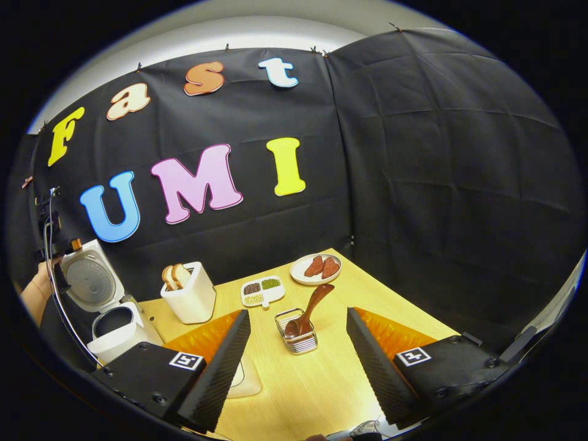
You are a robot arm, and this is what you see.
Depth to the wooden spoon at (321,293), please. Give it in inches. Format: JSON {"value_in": 14.2}
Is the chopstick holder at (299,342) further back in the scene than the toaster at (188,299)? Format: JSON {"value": false}
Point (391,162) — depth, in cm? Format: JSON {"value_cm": 77.3}
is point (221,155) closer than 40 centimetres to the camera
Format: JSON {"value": false}
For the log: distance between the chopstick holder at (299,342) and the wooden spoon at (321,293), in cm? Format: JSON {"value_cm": 13.6}
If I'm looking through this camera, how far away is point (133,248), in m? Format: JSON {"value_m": 0.650}
